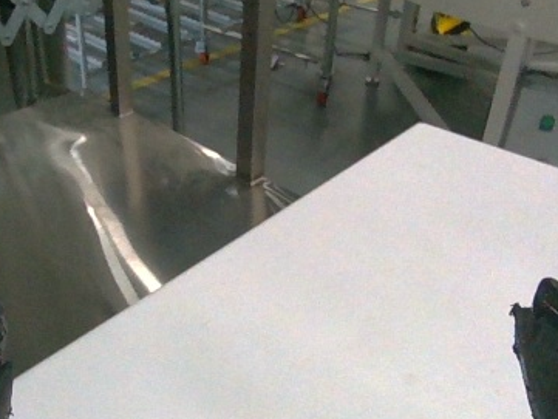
Measure the straight-line distance from the point at 249,175 to the point at 388,260. Report lengths in mm. A rough figure will do. Answer in JSON. -> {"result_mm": 618}
Looking at this photo, is the point at 227,370 farther from the camera than the point at 78,0? Answer in JSON. -> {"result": false}
How much distance separates the camera from the point at 249,175 (mm)? A rough figure will do. Answer in JSON. -> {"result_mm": 1145}
Which has the lower depth value, the point at 125,115 or the point at 249,25? Answer in JSON. -> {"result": "point at 249,25"}
camera distance: the point at 388,260 less than the point at 308,371? Answer in JSON. -> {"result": false}
Any idea how far the point at 227,370 is from the point at 249,25 (mm)? A rough figure will do. Answer in JSON. -> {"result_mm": 701}
Tell me how far it is between the point at 78,0 and the point at 125,115. Report lengths in mm. A rough figure will do. Answer in JSON. -> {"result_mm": 321}
